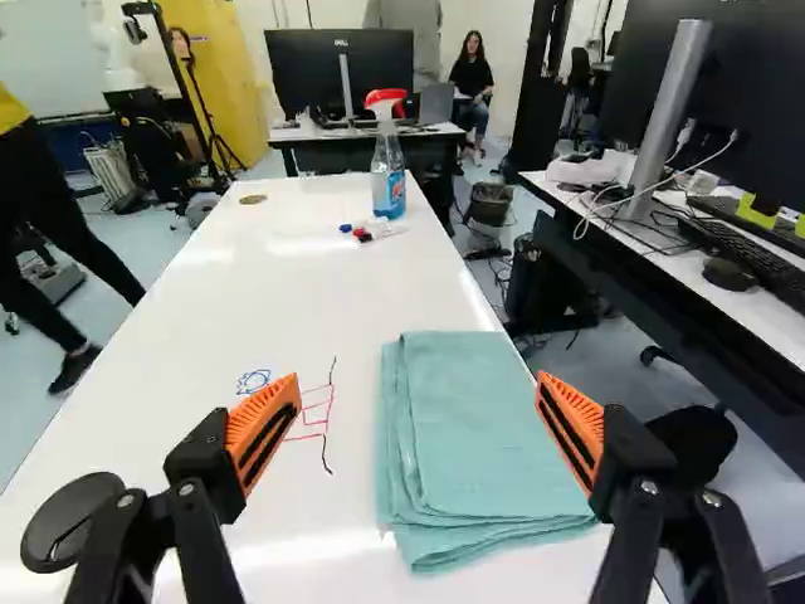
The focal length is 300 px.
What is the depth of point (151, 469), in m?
0.305
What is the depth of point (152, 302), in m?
0.520
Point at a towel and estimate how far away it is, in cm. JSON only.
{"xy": [472, 436], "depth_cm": 31.6}
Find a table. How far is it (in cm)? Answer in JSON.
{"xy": [240, 315], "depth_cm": 49.3}
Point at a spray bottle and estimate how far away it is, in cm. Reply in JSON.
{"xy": [386, 184], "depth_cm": 70.0}
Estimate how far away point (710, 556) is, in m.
0.084
